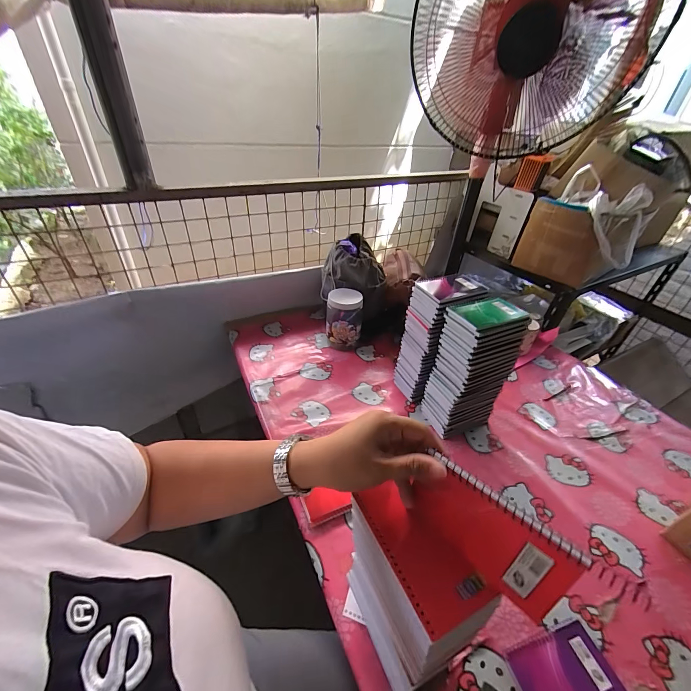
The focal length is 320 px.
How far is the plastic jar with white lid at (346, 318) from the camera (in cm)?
93.1
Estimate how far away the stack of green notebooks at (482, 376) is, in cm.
68.1
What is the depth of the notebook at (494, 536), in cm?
27.2
